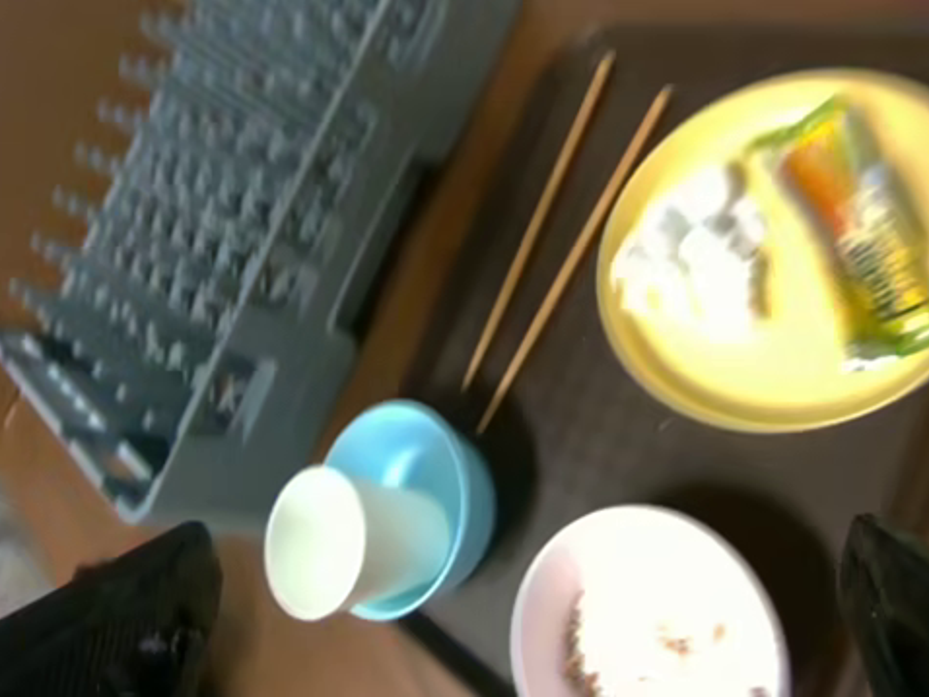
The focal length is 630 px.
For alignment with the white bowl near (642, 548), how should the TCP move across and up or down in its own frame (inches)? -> Right 2 in; down 6 in.
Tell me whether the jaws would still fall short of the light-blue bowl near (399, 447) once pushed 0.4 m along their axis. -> Nope.
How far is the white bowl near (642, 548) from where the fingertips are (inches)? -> 9 in.
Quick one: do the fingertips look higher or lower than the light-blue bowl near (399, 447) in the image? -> Lower.
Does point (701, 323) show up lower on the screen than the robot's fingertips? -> Nope.
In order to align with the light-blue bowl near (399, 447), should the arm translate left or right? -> Left.
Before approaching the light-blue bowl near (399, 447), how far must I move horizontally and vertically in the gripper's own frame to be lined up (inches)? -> Left 3 in; down 6 in.
